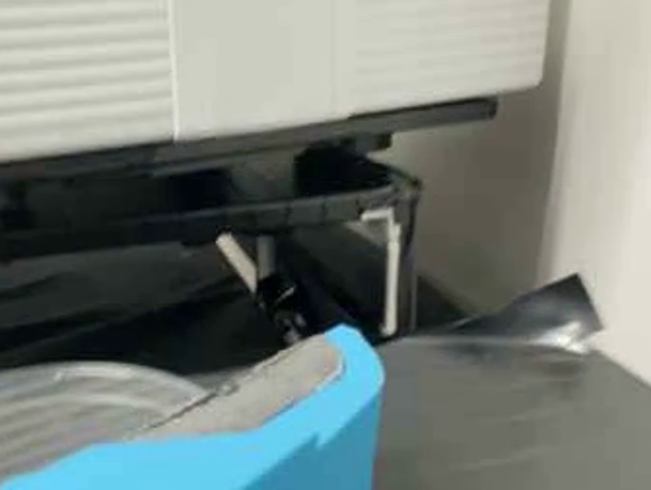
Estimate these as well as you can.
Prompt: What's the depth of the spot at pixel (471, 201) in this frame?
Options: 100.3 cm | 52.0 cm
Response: 52.0 cm

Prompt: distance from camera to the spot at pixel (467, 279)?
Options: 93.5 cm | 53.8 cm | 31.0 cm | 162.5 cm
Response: 53.8 cm

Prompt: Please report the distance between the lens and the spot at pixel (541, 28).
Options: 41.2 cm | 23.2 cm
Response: 41.2 cm

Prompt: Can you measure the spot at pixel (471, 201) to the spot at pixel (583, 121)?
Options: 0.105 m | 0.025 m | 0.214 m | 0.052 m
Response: 0.105 m

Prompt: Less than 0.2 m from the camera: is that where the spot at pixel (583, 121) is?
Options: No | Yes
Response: No

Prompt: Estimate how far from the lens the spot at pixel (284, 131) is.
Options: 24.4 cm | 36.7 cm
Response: 36.7 cm

